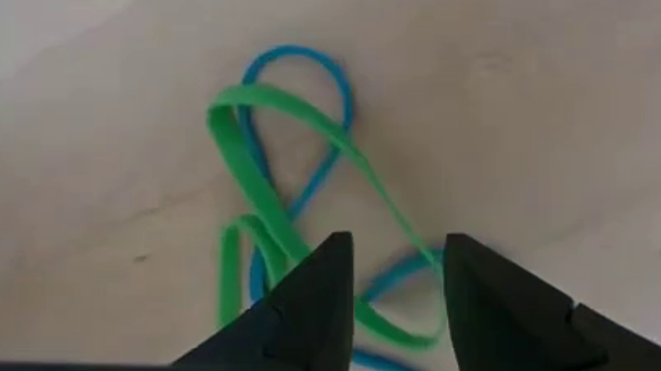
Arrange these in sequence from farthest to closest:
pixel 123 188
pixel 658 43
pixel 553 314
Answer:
pixel 123 188 → pixel 658 43 → pixel 553 314

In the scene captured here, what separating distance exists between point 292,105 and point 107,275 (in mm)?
70

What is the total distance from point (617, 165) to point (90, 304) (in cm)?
13.9

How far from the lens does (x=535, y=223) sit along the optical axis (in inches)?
4.92

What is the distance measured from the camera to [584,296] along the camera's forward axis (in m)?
0.129

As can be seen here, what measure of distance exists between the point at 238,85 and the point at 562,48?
73mm

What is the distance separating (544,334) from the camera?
65mm

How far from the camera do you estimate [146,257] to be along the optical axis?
0.462 ft

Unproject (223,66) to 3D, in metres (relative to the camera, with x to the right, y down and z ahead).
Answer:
(-0.025, -0.028, 0.124)

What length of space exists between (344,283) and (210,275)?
6.6 centimetres

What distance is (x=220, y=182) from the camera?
132 mm

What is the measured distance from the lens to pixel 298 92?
4.87 inches

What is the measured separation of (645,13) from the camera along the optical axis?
11.0cm

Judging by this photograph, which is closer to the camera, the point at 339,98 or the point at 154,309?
the point at 339,98

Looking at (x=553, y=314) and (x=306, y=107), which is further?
(x=306, y=107)

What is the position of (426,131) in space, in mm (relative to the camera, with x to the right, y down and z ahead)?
(22, -13, 122)

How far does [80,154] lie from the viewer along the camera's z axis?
135 mm

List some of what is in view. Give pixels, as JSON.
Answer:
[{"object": "blue band", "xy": [298, 67]}, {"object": "green band", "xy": [282, 175]}]
